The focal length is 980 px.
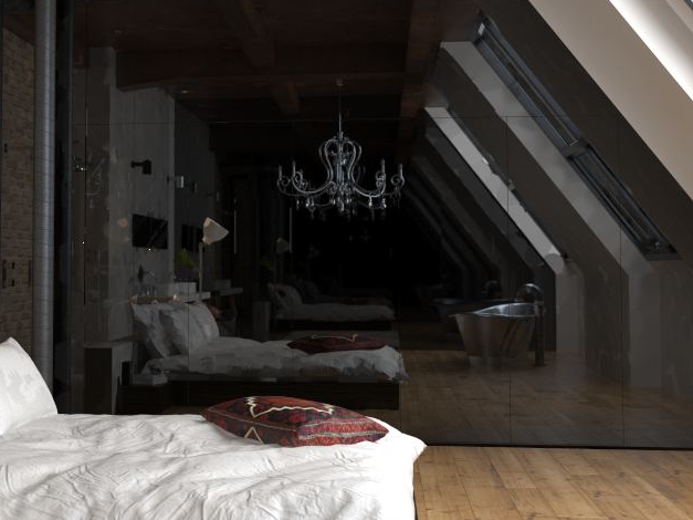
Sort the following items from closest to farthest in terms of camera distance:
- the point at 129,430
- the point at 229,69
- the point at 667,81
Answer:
1. the point at 129,430
2. the point at 667,81
3. the point at 229,69

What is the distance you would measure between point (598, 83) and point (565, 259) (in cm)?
108

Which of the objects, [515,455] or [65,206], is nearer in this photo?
[515,455]

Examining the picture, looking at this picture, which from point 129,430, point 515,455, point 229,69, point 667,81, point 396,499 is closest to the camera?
point 396,499

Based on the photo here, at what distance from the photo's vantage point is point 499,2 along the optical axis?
609 cm

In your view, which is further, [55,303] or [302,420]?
[55,303]

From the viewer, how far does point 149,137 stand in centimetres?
617

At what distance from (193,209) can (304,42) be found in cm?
126

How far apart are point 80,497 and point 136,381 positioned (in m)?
3.18

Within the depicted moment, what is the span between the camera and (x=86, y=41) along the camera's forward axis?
619 centimetres

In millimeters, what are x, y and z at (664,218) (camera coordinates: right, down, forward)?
(1902, -252, 6047)

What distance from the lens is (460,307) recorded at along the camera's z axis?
20.0 ft

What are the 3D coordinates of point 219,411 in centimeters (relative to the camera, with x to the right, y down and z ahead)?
(-54, 64, 415)

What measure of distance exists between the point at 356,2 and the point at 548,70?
1.26 m

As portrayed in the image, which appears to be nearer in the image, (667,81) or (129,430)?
(129,430)

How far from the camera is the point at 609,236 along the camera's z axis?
606 centimetres

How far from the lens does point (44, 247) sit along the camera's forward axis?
19.5 ft

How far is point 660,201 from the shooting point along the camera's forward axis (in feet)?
19.8

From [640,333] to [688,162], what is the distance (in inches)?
42.4

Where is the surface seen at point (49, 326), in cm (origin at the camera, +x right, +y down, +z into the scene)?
(-184, 42, 597)

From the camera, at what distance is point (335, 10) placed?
20.1 ft

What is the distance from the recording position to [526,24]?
6.09m

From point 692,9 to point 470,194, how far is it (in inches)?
70.2
